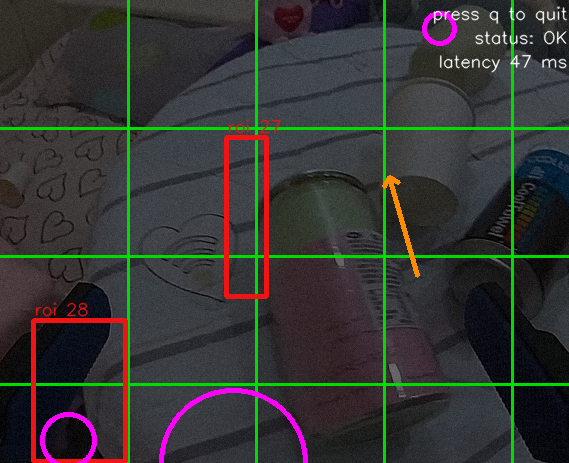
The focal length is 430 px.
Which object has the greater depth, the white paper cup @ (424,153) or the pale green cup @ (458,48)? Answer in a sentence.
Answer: The pale green cup is the farther one.
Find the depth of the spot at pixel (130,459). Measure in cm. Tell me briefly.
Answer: Approximately 20.4 cm.
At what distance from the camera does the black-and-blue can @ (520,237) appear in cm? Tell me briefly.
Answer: Around 20.2 cm.
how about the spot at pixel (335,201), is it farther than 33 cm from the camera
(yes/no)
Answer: no
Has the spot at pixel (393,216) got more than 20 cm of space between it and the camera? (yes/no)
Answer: yes
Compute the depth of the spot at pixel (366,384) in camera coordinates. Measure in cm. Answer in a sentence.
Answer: The depth is 15.6 cm.
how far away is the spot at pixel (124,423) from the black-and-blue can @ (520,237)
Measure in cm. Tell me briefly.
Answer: About 23.2 cm apart.
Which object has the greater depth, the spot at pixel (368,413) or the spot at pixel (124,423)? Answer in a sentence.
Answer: The spot at pixel (124,423) is farther.
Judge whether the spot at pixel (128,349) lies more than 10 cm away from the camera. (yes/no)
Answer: yes
